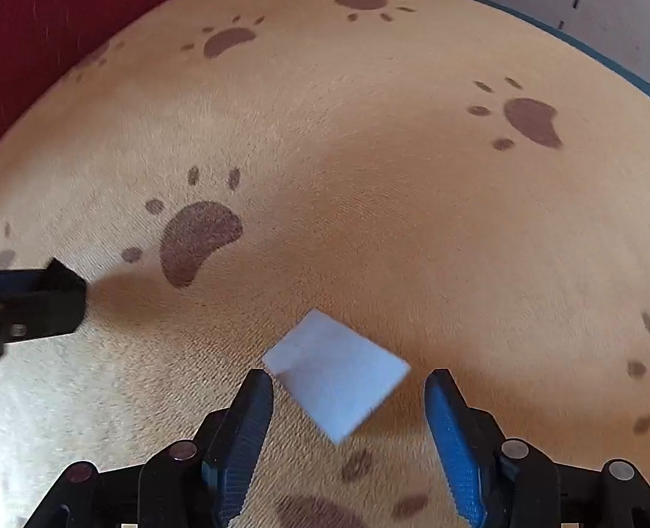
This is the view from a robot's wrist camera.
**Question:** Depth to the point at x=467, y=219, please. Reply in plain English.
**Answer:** Its depth is about 160 millimetres.

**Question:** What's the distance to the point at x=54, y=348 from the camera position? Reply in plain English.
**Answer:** The depth is 151 millimetres.

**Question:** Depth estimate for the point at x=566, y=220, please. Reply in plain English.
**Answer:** The camera is 156 millimetres from the point at x=566, y=220.

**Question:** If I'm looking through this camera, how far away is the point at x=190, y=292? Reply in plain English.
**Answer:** 157 millimetres, roughly.

